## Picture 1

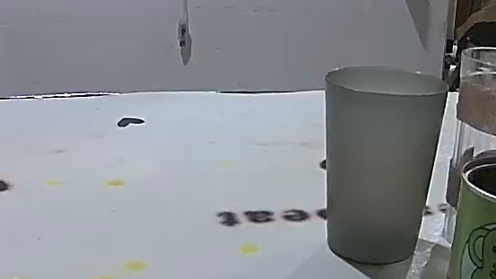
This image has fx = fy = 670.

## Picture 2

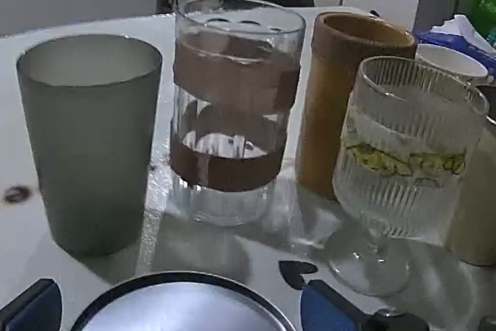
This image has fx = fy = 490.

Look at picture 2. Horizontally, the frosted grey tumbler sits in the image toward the left.
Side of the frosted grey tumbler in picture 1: right.
